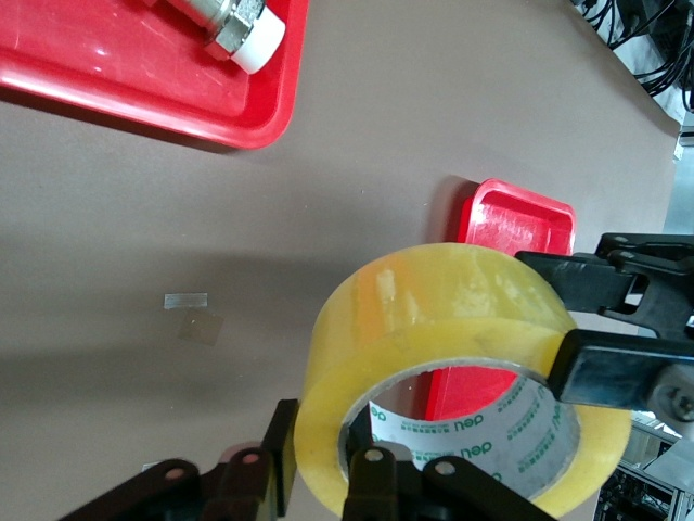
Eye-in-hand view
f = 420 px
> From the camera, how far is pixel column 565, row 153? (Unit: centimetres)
64.0 centimetres
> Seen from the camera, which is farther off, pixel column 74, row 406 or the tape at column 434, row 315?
Pixel column 74, row 406
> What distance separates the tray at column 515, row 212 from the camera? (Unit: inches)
22.3 inches
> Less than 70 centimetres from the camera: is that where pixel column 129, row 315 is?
Yes
